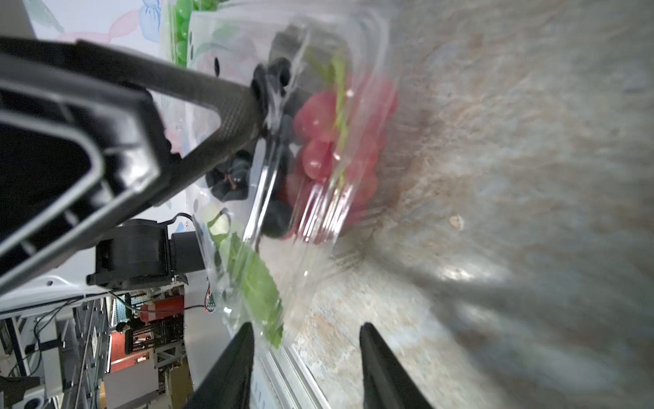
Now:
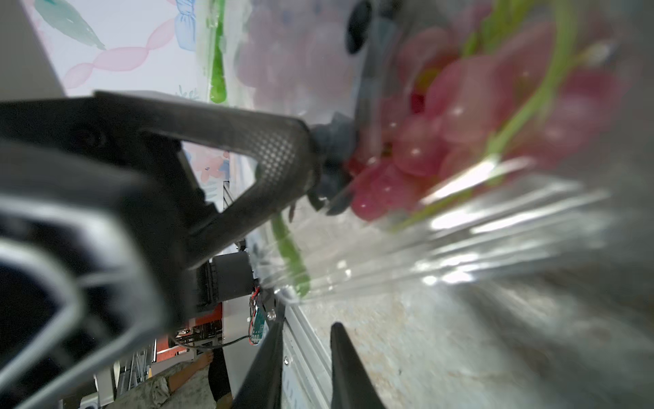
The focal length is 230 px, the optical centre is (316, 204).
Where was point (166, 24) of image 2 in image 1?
[130, 13]
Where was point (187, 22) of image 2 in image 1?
[152, 14]
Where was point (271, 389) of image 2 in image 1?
on the gripper
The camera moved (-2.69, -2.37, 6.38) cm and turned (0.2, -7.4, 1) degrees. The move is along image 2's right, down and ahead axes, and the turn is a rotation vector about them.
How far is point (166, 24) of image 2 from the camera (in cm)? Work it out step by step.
In image 1: (130, 13)
Lens distortion: small, but non-square pixels can throw off triangulation
Estimated depth ≈ 48.2 cm
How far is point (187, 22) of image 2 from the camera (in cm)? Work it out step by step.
In image 1: (152, 14)
Lens distortion: small, but non-square pixels can throw off triangulation
Estimated depth ≈ 49.7 cm
